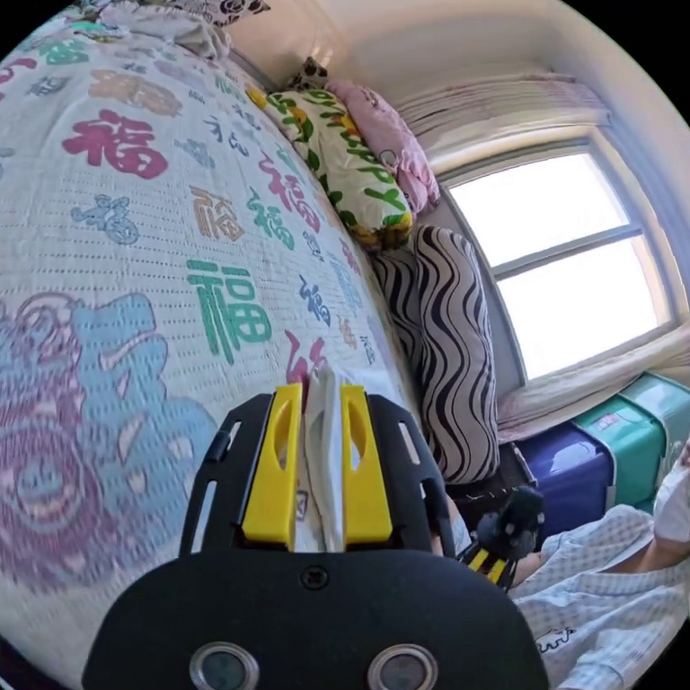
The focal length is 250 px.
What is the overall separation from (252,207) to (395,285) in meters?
0.811

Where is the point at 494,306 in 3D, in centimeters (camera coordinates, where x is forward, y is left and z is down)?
(119.8, -77.8, -21.6)

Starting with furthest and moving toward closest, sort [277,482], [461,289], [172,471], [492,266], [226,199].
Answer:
[492,266] > [461,289] > [226,199] > [172,471] > [277,482]

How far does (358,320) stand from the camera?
545mm

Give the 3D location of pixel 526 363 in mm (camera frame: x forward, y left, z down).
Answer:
(1262, -1060, 72)

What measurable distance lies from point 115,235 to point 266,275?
0.568ft

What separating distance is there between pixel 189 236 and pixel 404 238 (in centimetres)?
107.8

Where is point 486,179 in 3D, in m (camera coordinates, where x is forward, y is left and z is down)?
(1.350, -0.942, -1.114)

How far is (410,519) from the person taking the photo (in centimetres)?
5.8

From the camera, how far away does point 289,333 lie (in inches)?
11.19

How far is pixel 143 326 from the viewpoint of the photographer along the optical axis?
13.3cm

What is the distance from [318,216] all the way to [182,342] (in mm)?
550

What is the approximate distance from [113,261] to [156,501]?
15.9cm

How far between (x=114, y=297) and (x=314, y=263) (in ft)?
1.111

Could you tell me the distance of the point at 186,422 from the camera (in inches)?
5.40

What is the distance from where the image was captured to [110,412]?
0.313ft

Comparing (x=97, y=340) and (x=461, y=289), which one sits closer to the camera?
(x=97, y=340)

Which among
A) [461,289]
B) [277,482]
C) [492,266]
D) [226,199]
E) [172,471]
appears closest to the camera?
[277,482]

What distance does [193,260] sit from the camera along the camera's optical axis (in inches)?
7.58

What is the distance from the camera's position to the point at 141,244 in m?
0.148

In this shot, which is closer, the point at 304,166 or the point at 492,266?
the point at 304,166

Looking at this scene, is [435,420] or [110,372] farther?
[435,420]

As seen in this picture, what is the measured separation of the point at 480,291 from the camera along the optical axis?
929mm
